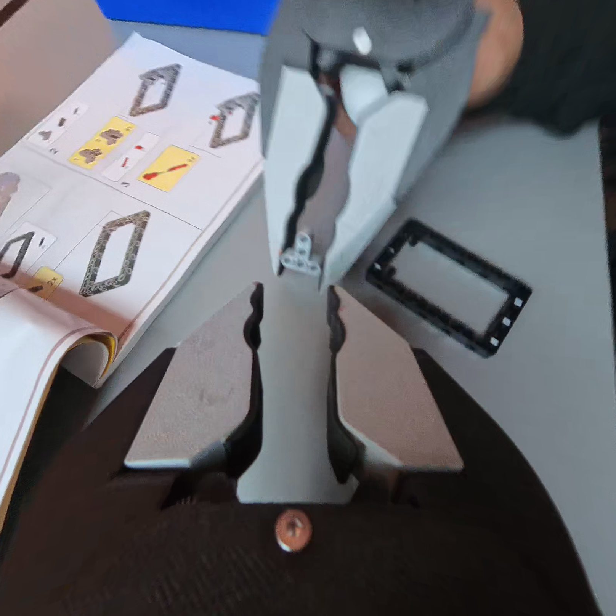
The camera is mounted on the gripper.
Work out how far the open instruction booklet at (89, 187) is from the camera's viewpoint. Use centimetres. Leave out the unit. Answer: 23
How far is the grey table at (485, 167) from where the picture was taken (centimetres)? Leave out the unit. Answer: 24
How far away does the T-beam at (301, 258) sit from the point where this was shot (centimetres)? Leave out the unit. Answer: 17
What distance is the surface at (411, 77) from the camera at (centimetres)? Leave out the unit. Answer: 14
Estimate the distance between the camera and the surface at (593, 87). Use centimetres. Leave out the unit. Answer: 23
